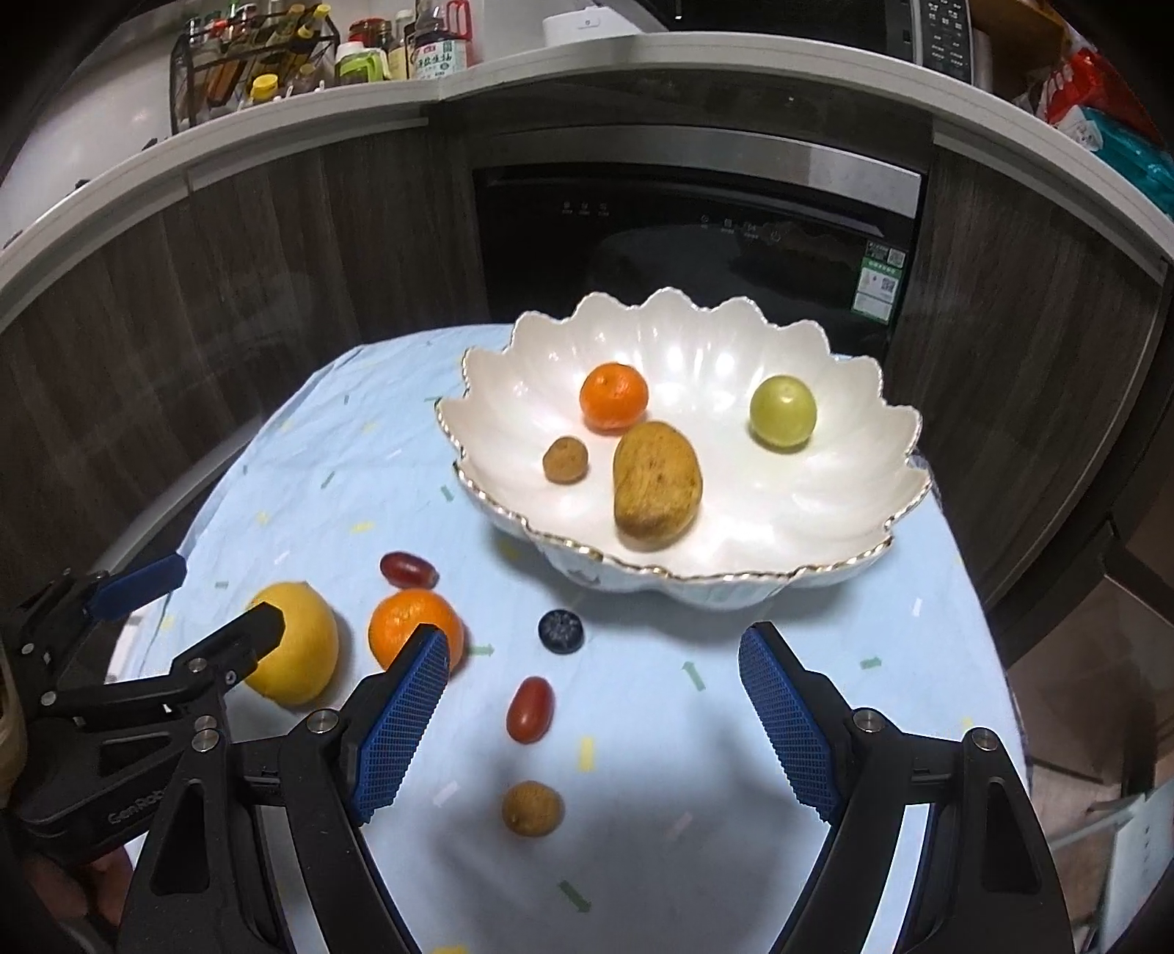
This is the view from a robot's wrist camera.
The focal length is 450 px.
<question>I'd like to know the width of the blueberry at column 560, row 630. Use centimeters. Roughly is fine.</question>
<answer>2 cm</answer>
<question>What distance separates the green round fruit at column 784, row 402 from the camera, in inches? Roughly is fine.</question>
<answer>11 in</answer>
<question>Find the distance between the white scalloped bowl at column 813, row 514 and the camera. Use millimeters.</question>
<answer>244 mm</answer>
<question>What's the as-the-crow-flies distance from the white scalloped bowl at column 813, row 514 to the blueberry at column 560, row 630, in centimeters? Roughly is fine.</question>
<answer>16 cm</answer>
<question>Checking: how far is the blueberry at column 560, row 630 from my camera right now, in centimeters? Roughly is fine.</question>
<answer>20 cm</answer>
